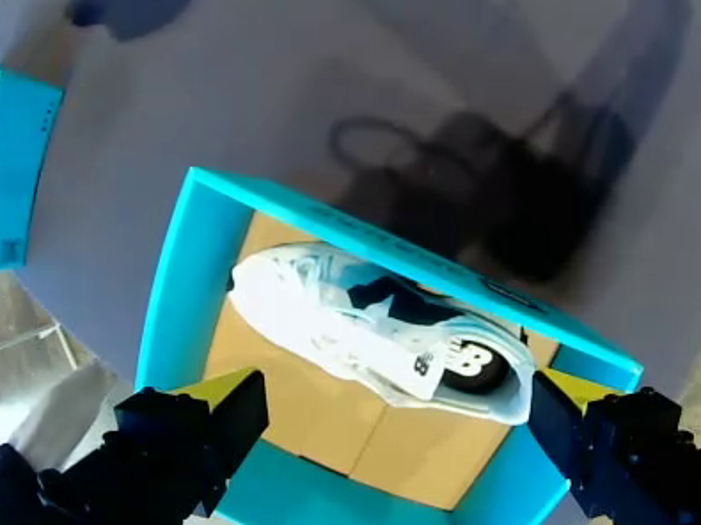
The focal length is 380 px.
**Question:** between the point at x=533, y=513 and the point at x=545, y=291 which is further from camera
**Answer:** the point at x=545, y=291

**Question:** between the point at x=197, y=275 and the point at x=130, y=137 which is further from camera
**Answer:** the point at x=130, y=137

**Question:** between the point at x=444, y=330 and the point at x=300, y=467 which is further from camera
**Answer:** the point at x=300, y=467

